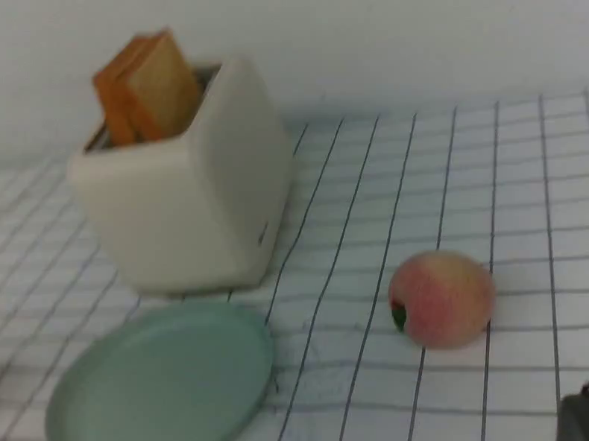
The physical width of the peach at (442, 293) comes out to 0.075 m.
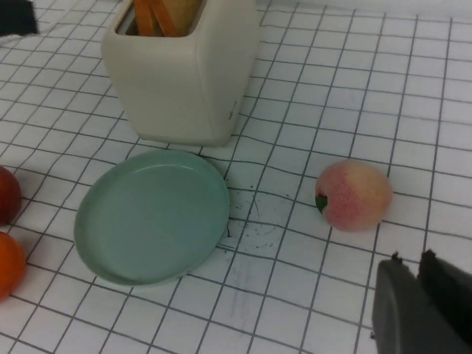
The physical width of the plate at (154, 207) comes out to 0.188 m.
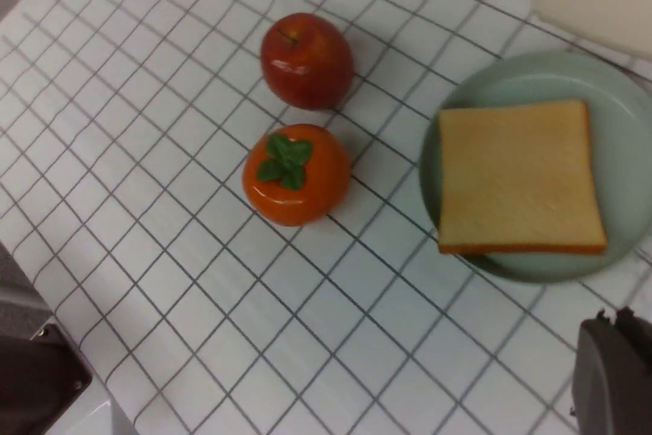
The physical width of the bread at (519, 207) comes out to 0.110 m.
